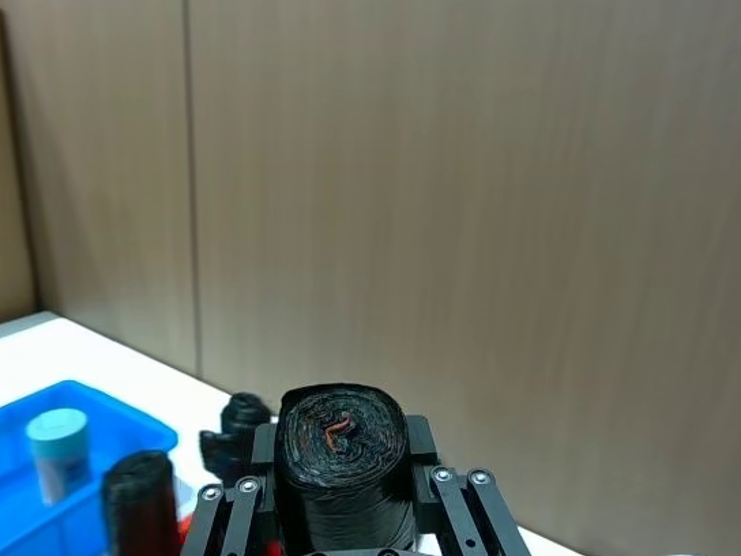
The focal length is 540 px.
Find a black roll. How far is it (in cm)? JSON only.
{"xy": [342, 434], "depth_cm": 14.4}
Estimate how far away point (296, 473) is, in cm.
13.5
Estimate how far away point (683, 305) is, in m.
0.389
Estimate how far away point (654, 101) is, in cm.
37.0
